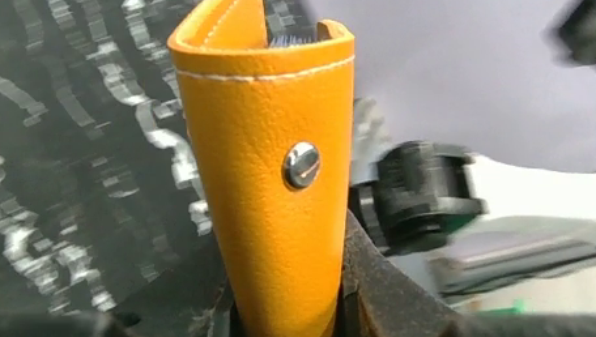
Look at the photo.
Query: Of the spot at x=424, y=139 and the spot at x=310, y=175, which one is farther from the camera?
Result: spot at x=424, y=139
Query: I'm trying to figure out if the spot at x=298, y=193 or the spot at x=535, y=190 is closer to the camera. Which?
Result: spot at x=298, y=193
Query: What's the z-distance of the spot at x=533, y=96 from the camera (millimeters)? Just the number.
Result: 706
